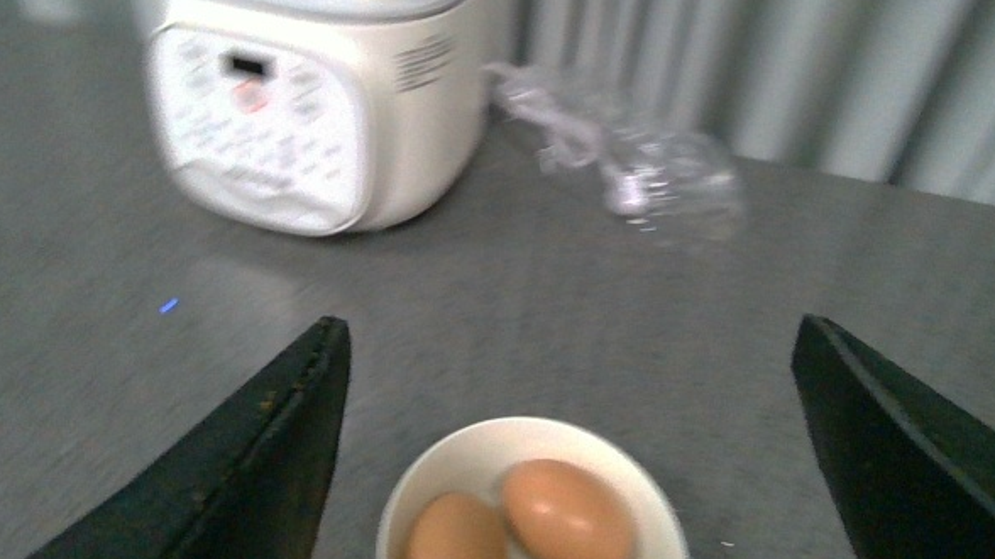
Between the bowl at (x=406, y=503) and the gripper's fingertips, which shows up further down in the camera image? The bowl at (x=406, y=503).
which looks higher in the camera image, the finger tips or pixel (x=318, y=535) The finger tips.
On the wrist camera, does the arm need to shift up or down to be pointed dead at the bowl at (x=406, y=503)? Down.
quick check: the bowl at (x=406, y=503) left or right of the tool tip Left.
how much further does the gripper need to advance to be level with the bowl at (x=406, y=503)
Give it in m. Approximately 0.093 m.
